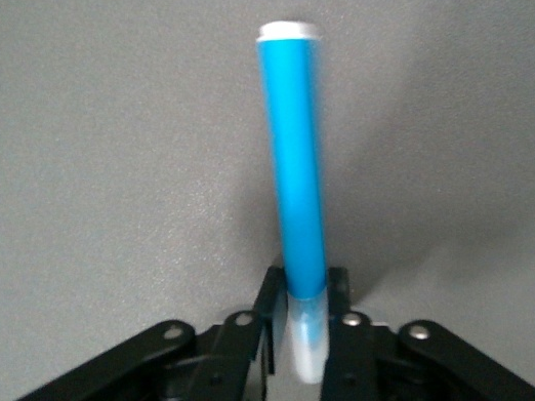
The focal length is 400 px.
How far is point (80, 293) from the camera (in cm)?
16.1
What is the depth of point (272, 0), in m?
0.141
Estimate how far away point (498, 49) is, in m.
0.142
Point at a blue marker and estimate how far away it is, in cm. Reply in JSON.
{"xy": [287, 44], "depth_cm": 12.8}
